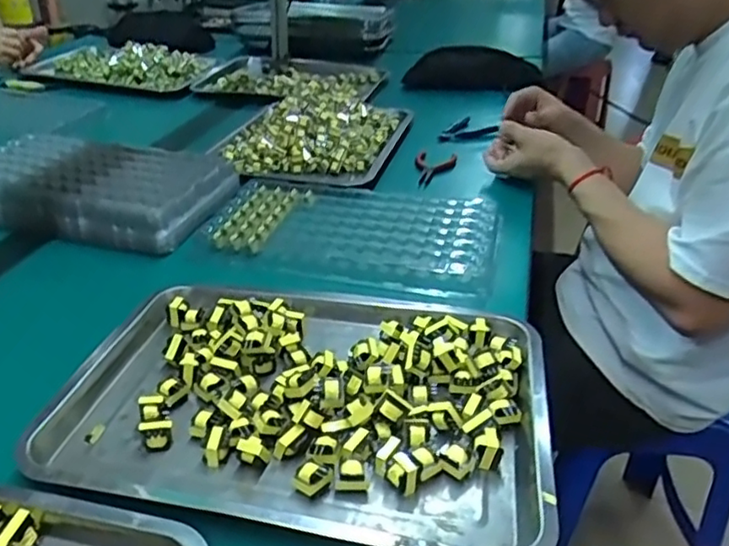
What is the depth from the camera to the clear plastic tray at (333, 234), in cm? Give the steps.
Opposite edges: (201, 228), (496, 251)
Physical span parallel to the image plane ~ 37.3 cm
Span in the image = sqrt((496 - 201)**2 + (251 - 228)**2) = 296 px
Focal length ~ 640 px
Depth = focal length * physical span / span in the image = 640 * 37.3 / 296 = 80.6 cm
